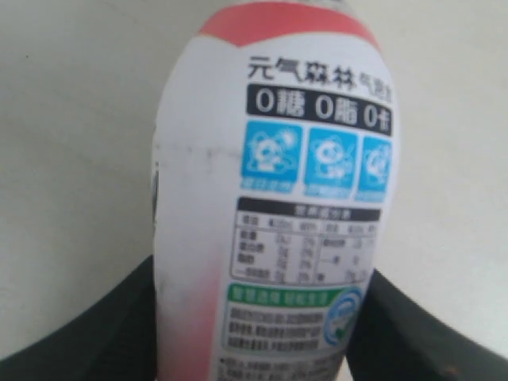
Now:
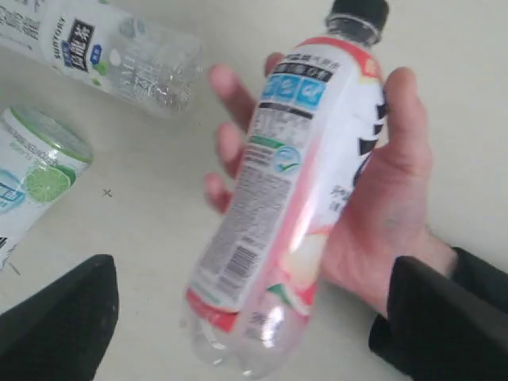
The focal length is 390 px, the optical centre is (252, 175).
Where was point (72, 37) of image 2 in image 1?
out of view
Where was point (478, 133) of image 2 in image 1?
out of view
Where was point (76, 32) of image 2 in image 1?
out of view
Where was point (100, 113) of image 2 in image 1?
out of view
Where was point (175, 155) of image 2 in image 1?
out of view
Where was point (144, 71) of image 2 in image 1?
out of view
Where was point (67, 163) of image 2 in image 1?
out of view
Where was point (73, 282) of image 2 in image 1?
on the gripper
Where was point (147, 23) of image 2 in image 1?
out of view
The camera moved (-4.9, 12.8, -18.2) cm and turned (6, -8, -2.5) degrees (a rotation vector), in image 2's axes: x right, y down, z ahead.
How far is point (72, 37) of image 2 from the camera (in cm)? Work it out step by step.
Match in image 1: out of view, so can't triangulate
Estimated depth ≈ 28.7 cm
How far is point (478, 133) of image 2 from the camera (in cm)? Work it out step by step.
Match in image 1: out of view, so can't triangulate
Estimated depth ≈ 31.8 cm
